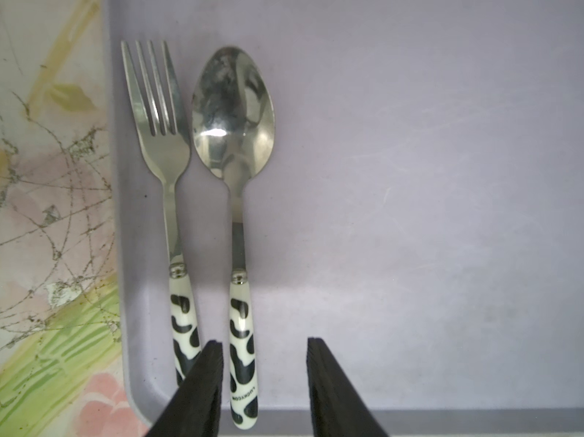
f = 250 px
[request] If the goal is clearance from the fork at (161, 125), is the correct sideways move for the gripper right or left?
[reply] right
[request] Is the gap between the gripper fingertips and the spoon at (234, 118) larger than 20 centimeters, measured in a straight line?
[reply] No
